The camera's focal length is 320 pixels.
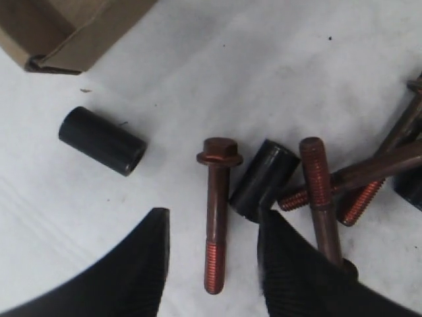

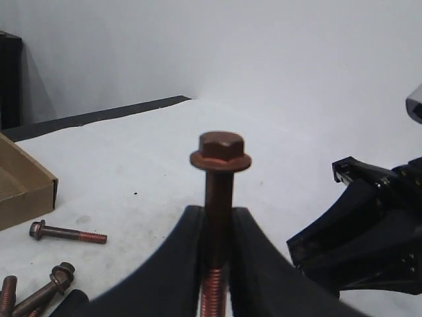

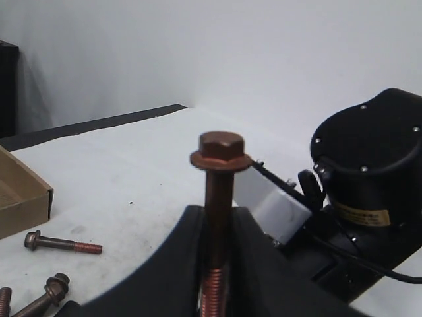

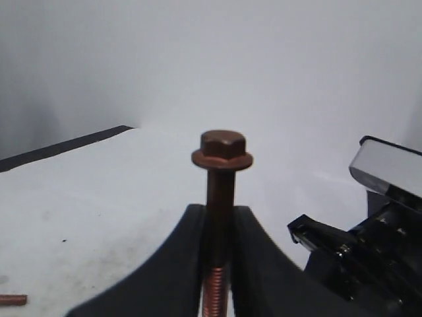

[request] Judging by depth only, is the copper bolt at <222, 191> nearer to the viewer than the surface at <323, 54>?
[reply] Yes.
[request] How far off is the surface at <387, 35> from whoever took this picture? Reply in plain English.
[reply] It's 61 centimetres away.
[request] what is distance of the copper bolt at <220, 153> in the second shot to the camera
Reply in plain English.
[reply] It's 10 centimetres away.
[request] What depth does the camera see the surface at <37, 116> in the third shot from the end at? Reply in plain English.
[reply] Roughly 135 centimetres from the viewpoint.
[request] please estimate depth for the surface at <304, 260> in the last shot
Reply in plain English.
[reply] Approximately 42 centimetres.
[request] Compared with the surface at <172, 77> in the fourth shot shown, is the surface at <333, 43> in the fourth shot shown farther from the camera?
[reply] No.
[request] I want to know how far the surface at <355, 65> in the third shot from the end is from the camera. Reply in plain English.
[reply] It's about 67 centimetres away.
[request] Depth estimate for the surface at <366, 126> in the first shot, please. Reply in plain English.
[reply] I'd say 15 centimetres.
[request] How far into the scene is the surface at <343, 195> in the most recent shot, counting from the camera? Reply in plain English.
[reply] It's about 63 centimetres away.
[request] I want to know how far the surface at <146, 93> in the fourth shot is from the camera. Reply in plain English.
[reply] About 85 centimetres from the camera.
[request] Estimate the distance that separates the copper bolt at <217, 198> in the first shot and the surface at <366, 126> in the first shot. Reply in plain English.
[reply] Close to 7 centimetres.
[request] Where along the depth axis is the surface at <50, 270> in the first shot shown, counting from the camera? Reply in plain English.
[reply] Estimated at 17 centimetres.
